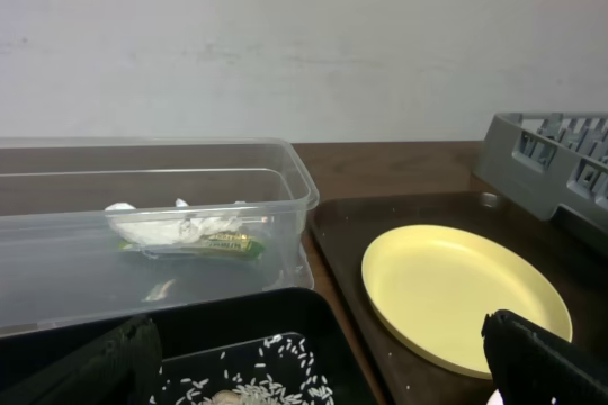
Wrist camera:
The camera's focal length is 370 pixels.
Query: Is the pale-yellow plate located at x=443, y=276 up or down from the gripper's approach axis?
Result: Down.
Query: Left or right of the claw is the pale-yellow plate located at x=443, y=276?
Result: Right.
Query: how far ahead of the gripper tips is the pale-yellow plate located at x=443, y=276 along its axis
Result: Around 9.0 inches.
